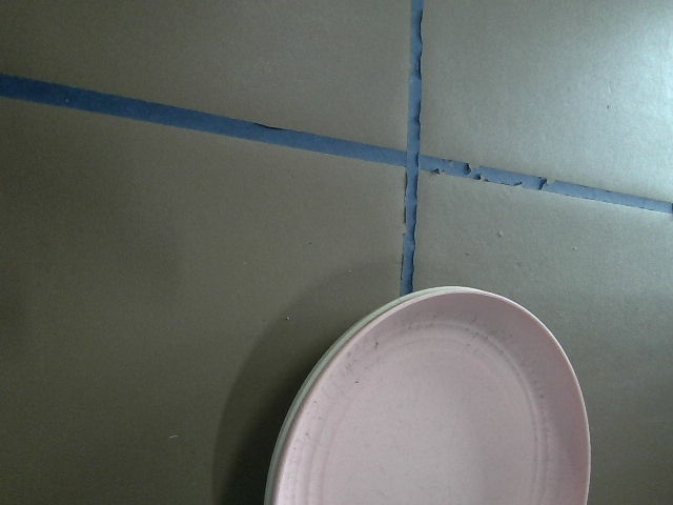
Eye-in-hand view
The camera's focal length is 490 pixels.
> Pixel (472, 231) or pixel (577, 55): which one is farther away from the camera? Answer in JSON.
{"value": "pixel (577, 55)"}
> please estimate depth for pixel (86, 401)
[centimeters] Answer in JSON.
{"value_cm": 22.7}
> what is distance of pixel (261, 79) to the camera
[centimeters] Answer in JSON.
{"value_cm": 26.6}
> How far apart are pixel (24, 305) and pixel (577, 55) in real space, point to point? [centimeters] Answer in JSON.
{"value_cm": 41.6}
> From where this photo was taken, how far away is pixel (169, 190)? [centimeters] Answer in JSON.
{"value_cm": 24.4}
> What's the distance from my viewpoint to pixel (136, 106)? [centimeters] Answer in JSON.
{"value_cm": 23.7}
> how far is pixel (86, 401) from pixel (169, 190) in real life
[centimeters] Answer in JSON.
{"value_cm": 10.7}
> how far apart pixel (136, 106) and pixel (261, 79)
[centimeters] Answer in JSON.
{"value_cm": 6.8}
